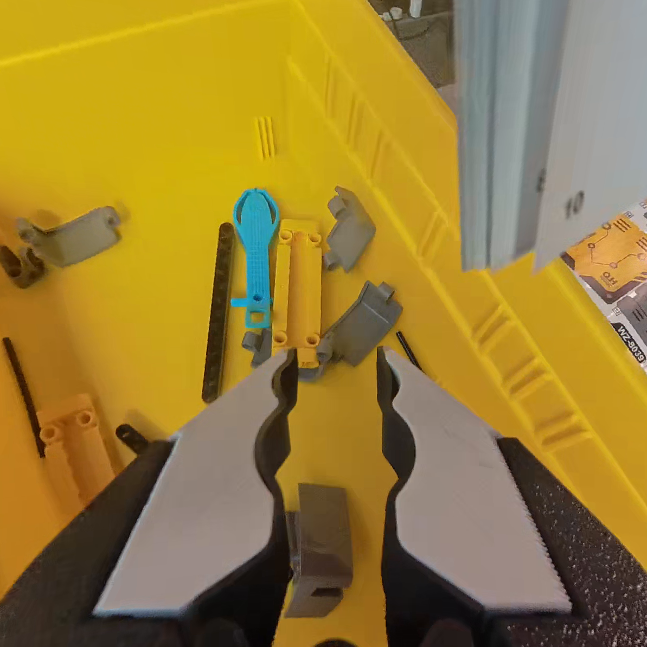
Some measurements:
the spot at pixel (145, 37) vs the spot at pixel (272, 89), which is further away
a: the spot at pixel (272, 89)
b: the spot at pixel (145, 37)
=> a
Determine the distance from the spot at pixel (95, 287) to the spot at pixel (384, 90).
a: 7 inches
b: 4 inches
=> a
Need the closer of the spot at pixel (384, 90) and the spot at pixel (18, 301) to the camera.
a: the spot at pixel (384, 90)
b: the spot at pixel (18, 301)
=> a
